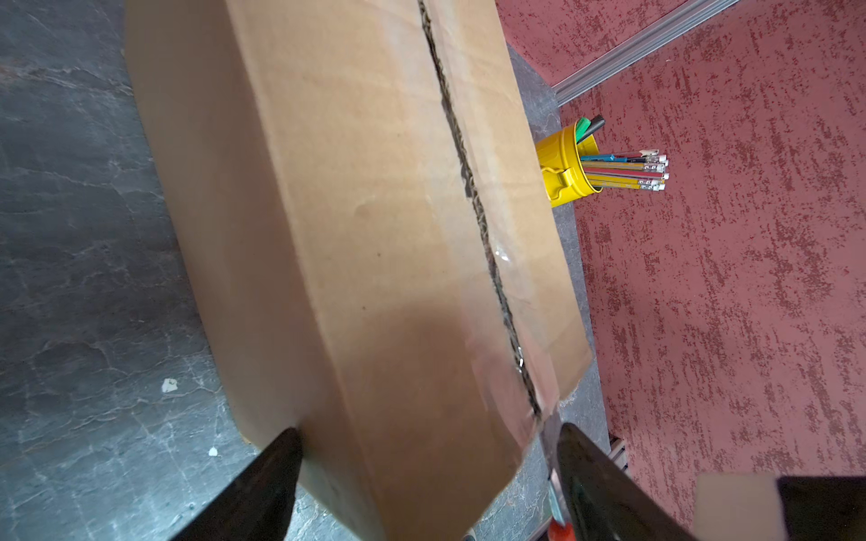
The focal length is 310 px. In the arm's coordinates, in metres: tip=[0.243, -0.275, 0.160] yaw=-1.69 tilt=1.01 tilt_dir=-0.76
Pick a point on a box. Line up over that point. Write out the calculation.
Box: at (338, 130)
Going straight down, the gripper lands at: (427, 444)
Error right in the image ≈ -0.043 m
Error up in the image ≈ 0.077 m
Image right, in the arm's axes = (cos(yaw), sin(yaw)) = (cos(-1.69), sin(-1.69)) = (-0.119, -0.993)
Image up, in the arm's axes = (-sin(yaw), cos(yaw)) = (0.993, -0.119)
Move = error right × image right + error up × image up = -0.043 × (-0.119, -0.993) + 0.077 × (0.993, -0.119) = (0.082, 0.034) m
New position = tip + move = (0.243, -0.275) + (0.082, 0.034) = (0.325, -0.241) m
Distance to move = √(0.082² + 0.034²) = 0.089 m
Lined up before moving (within 0.02 m)? 0.089 ≥ 0.02, so no
